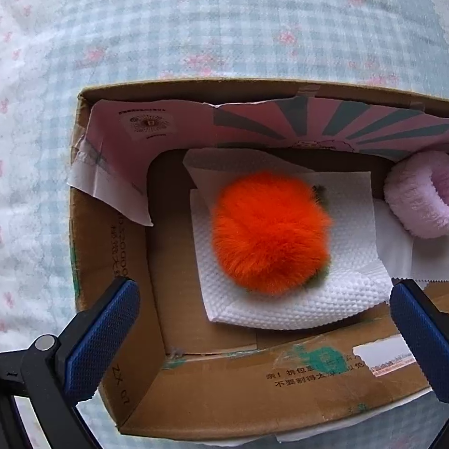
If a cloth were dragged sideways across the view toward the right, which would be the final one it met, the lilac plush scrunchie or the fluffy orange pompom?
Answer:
the lilac plush scrunchie
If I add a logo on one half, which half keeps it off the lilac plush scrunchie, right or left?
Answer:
left
